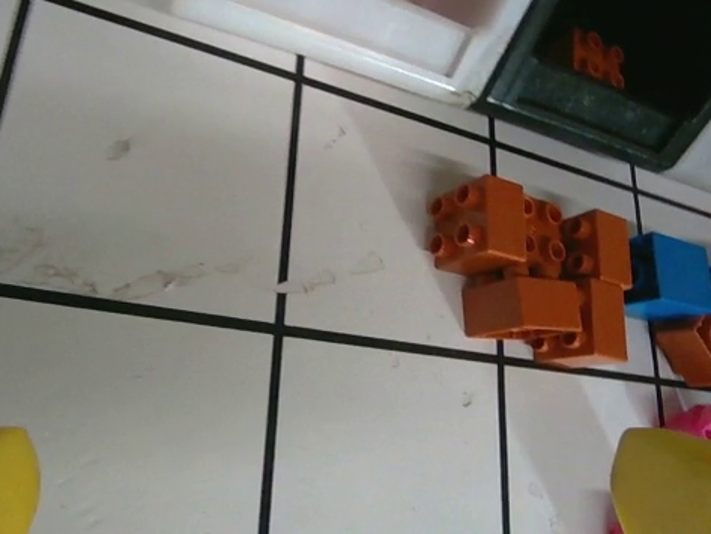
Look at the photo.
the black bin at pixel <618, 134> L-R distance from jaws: Right by 134 mm.
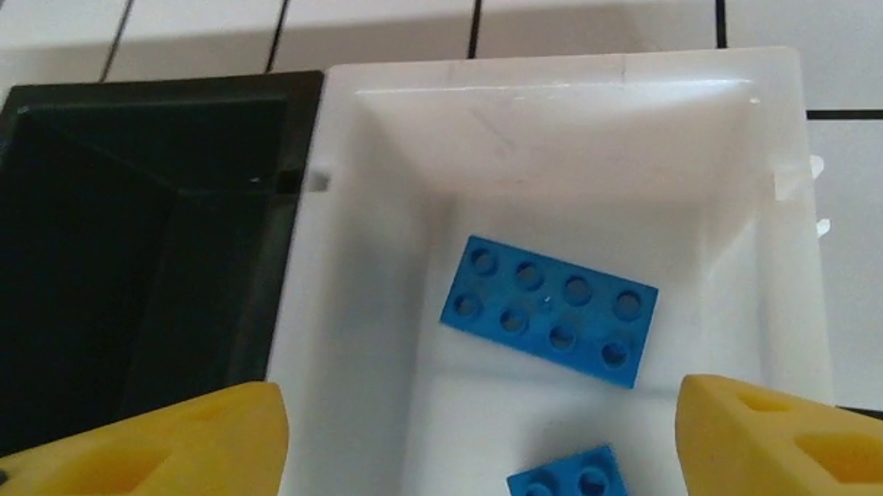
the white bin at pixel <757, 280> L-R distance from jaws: Right by 62 mm.
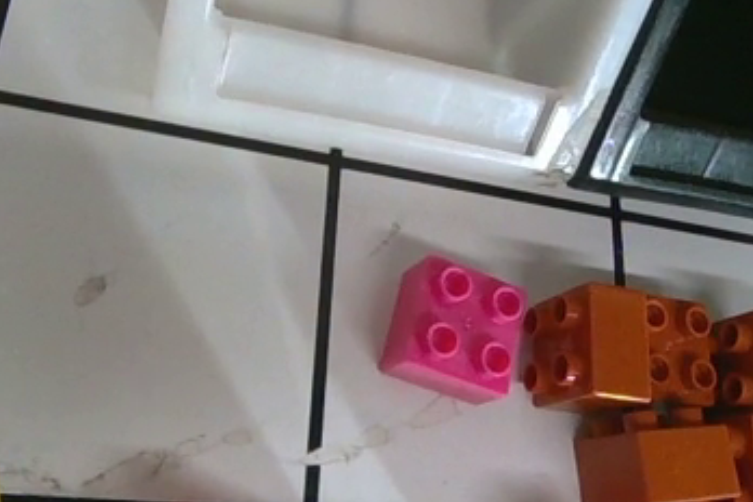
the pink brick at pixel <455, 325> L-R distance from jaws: Right by 12 mm.
